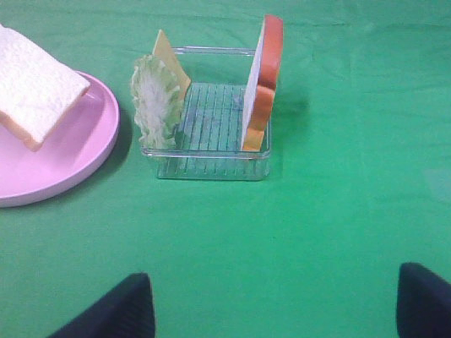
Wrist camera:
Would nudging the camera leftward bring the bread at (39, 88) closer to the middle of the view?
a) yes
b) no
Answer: a) yes
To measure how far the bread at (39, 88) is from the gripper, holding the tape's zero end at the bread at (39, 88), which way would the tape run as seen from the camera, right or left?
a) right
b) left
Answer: a) right
